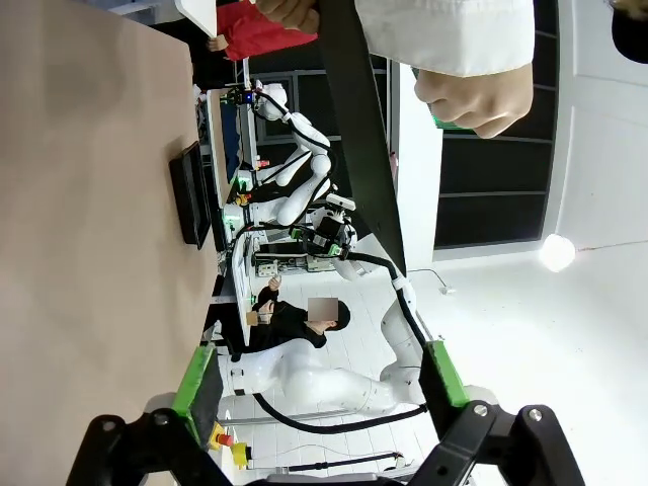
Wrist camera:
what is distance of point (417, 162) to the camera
It's 4.76m away.
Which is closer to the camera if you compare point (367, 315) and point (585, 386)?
It's point (585, 386).
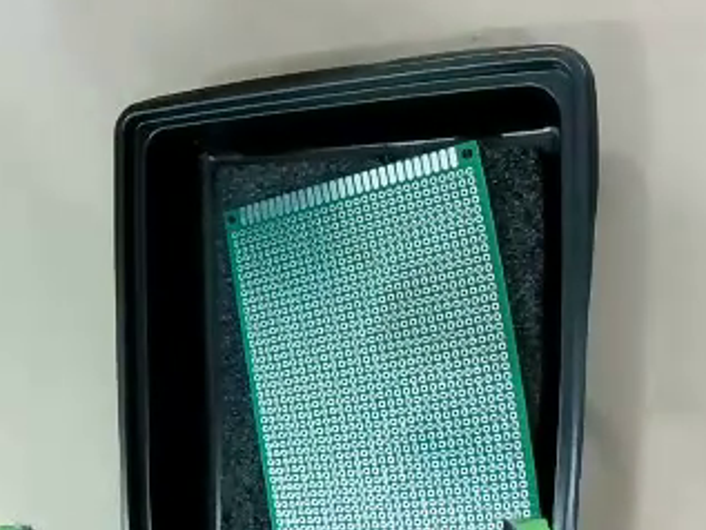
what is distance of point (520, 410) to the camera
It's 0.20m away.
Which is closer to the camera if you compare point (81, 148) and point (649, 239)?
It's point (649, 239).
